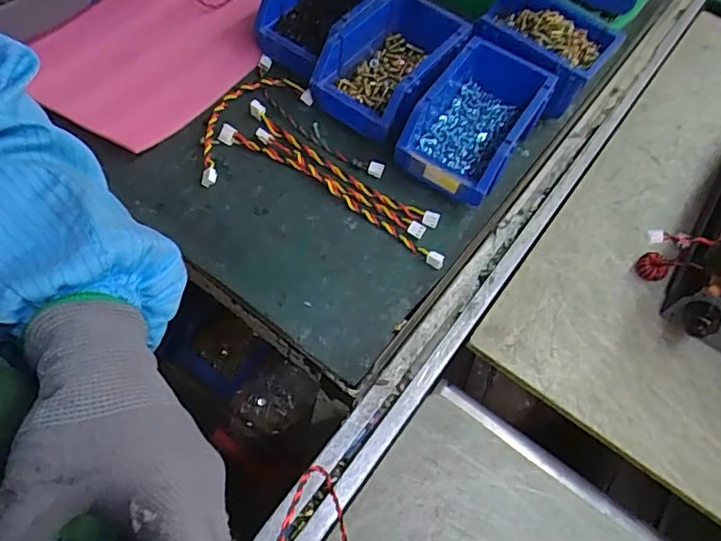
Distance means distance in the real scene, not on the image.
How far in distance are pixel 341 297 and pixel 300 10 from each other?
1.180ft

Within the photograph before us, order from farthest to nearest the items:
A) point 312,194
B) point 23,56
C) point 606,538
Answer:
point 312,194
point 606,538
point 23,56

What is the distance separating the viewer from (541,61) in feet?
1.998

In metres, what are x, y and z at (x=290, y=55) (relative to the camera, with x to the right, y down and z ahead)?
(-0.079, -0.243, 0.635)

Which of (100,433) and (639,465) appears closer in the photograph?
(100,433)

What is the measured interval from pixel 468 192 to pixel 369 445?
0.263 metres

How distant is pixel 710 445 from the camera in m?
0.492

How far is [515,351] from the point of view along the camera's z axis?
525mm

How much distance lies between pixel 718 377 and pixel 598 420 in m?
0.138

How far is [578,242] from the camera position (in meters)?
0.602

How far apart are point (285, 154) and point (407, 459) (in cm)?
32.4

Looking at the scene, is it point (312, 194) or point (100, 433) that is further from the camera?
point (312, 194)

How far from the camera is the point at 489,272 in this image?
22.55 inches

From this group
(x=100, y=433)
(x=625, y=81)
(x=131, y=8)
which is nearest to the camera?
(x=100, y=433)

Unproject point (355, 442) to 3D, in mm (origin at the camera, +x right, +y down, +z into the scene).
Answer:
(-4, 145, 471)

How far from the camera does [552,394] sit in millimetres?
507

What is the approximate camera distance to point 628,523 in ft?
1.518

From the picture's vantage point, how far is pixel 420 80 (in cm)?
58.4

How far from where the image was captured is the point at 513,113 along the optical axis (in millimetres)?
642

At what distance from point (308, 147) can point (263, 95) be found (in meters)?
0.084

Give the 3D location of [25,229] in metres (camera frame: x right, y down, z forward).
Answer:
(-0.160, -0.020, 0.267)

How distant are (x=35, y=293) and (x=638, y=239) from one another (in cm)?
57.0

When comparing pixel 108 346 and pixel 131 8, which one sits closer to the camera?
pixel 108 346
